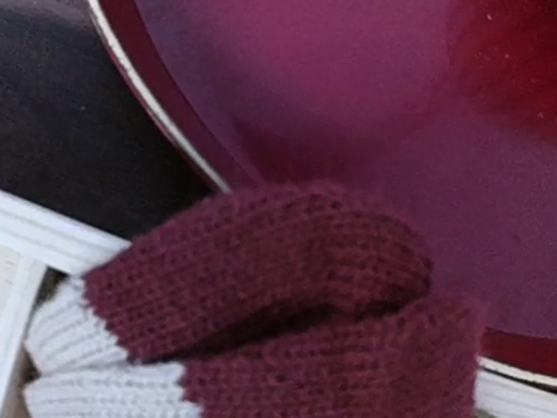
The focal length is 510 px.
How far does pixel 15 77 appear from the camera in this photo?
4.43 inches

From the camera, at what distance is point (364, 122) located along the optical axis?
12.1 cm

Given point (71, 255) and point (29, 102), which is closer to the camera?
point (71, 255)

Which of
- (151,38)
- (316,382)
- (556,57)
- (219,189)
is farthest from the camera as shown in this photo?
(556,57)

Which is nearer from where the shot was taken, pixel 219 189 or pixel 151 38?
pixel 219 189

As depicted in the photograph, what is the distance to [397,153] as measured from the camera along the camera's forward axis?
12.1 cm

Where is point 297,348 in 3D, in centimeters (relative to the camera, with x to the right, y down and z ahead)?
(0.2, 1.4, 5.1)

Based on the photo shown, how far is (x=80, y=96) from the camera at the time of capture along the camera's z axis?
11.4 centimetres

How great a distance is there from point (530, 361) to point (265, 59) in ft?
0.302

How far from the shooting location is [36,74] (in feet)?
0.371

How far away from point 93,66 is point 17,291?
7.0 centimetres

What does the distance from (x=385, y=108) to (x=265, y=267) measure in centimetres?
8.0

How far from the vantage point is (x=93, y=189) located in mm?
112

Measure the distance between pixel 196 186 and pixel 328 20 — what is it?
0.174ft

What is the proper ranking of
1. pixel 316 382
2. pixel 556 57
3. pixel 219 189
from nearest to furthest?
pixel 316 382 < pixel 219 189 < pixel 556 57

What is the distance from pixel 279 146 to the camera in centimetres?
11.5

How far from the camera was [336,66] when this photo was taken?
0.121 m

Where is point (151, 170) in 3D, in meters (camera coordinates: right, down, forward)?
(-0.029, -0.009, 0.115)

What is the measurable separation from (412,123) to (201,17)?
2.27 inches

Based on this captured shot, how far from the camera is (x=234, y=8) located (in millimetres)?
118

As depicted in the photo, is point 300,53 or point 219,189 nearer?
point 219,189

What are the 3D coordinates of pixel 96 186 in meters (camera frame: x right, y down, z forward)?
(-0.042, -0.006, 0.113)

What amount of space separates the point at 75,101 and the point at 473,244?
0.340 feet
